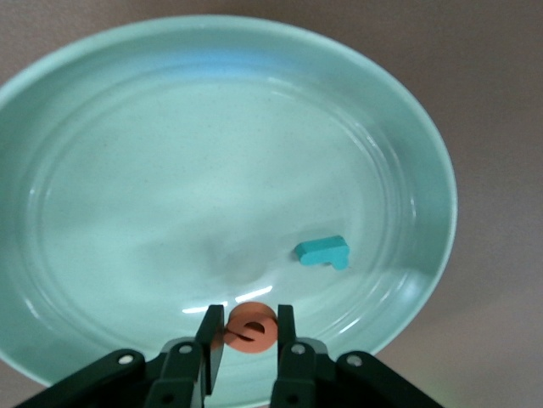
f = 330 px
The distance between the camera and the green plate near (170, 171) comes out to 13 centimetres.
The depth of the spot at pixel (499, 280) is 21 centimetres.
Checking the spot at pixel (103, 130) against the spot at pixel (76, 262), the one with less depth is the spot at pixel (103, 130).
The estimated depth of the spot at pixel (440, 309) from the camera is 21 centimetres.
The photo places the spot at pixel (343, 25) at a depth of 11 centimetres.
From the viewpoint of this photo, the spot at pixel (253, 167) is 13 centimetres away.
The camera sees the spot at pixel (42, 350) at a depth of 15 centimetres.
